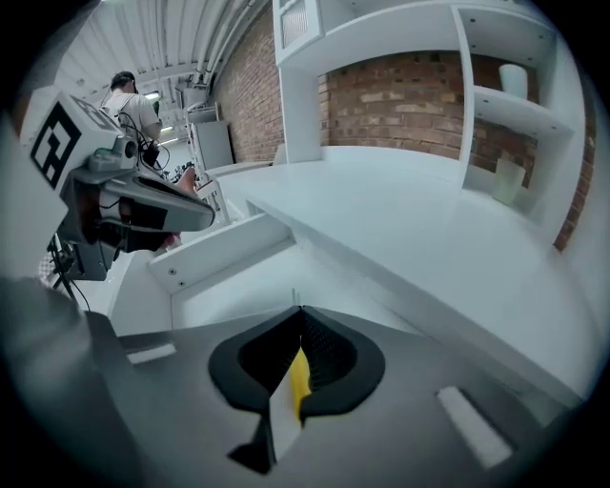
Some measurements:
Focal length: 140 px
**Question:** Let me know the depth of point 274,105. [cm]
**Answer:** 101.2 cm

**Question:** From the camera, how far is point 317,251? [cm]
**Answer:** 26.1 cm

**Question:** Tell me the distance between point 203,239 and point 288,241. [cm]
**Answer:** 17.7 cm

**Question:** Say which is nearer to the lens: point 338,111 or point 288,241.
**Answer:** Point 288,241

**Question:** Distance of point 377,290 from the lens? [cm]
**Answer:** 17.6 cm

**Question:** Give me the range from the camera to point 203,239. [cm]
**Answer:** 21.9 cm

